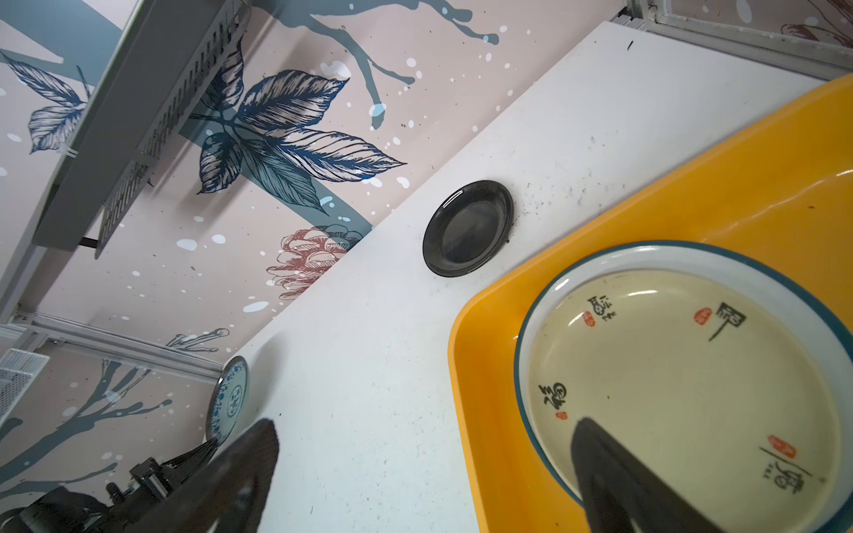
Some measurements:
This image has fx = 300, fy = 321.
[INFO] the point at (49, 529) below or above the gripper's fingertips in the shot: below
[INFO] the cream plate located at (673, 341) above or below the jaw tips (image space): above
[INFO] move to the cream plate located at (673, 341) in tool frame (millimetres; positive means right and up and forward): 167, -45, 91
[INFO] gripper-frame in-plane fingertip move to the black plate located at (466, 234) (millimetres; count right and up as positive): 66, -76
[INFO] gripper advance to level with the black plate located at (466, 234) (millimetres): 347
